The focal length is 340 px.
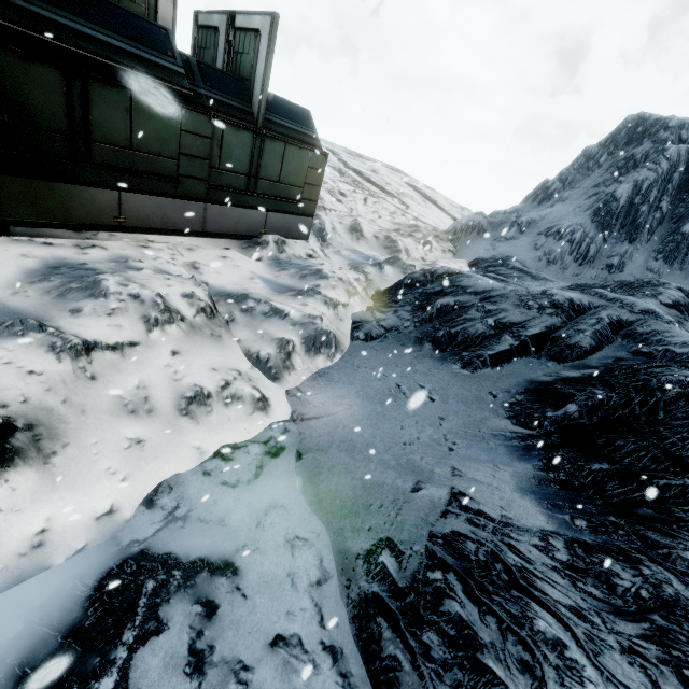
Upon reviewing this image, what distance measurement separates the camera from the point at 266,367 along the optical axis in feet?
19.2

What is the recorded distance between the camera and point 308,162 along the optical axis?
31.7 ft

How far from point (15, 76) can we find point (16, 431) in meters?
5.52

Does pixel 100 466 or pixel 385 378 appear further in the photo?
pixel 385 378

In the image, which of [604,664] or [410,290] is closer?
[604,664]

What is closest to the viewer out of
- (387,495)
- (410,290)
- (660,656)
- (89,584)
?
(660,656)

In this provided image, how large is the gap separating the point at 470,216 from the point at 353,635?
22.9 metres

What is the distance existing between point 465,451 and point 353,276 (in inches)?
231

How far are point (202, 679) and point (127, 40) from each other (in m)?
8.59

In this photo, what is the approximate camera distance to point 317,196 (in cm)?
1051

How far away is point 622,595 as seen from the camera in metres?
2.98

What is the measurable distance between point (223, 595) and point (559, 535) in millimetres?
3415

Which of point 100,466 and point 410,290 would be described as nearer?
point 100,466

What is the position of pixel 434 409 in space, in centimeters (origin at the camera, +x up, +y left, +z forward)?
(-110, -152, 582)

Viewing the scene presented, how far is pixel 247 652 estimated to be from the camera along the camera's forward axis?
2.76m

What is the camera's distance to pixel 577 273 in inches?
715

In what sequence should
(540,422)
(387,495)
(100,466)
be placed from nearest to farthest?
1. (100,466)
2. (387,495)
3. (540,422)

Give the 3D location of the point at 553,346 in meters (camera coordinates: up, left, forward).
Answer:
(-0.03, -4.53, 7.45)

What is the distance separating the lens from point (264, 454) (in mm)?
4625

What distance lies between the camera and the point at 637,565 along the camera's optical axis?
10.4 ft

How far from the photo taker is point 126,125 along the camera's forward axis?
6.41 meters

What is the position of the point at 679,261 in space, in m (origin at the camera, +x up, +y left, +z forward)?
(4.07, -16.37, 16.81)

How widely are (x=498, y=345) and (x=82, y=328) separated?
7.22 m
